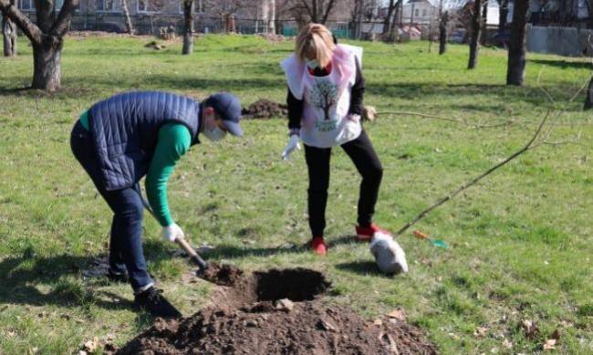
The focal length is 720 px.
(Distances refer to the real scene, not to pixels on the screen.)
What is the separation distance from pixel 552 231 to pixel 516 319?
2.07 metres

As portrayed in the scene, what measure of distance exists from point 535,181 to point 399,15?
52822 millimetres

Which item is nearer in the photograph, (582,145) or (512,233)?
(512,233)

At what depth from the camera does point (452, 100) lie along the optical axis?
16.0m

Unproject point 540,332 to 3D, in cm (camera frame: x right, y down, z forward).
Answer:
(153, 97, 450)

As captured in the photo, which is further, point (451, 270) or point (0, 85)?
point (0, 85)

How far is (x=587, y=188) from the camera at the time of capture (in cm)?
816

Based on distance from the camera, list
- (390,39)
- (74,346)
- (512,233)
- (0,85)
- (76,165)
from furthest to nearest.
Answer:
1. (390,39)
2. (0,85)
3. (76,165)
4. (512,233)
5. (74,346)

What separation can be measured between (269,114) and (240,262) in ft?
23.7

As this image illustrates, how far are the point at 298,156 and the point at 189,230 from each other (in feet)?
11.0

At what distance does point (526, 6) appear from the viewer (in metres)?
18.8

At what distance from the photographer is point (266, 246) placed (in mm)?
6000

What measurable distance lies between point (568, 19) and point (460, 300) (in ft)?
161

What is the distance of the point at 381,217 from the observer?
6.87 metres

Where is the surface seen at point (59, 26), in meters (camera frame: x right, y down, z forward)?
(-4.94, -3.16, 14.97)

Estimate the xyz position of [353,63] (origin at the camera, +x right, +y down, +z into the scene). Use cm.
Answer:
(43, -85, 535)

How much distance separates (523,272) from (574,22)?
4746 cm

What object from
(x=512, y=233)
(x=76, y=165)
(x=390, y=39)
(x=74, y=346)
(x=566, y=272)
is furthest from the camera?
(x=390, y=39)

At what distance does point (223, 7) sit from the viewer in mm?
54250

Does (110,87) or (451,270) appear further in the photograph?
(110,87)

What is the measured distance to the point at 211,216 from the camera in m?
6.79

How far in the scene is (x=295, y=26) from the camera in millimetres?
56156

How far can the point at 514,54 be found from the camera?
19250mm
